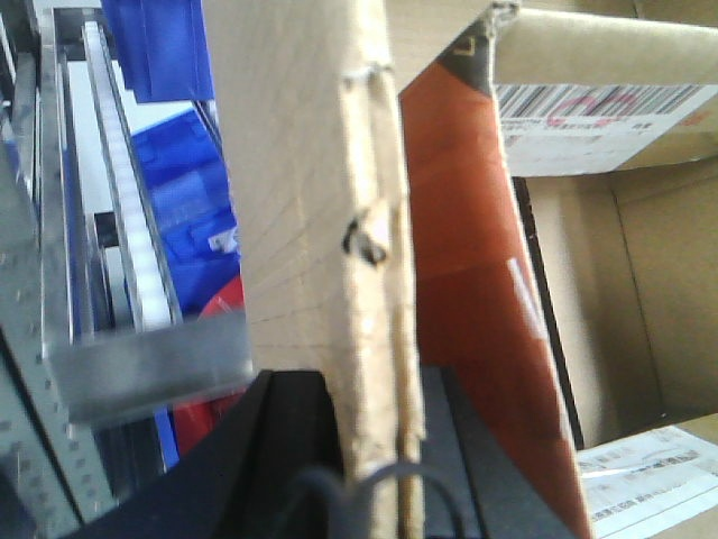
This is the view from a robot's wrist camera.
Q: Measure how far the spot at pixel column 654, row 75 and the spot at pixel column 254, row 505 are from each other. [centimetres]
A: 19.0 cm.
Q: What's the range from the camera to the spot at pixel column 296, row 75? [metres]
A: 0.107 m.
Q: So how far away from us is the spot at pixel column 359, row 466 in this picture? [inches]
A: 3.0 in.
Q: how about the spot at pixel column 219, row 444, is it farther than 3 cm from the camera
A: Yes.
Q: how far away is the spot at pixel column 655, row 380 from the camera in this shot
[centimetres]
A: 33.0 cm.
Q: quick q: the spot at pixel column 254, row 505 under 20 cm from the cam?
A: Yes.
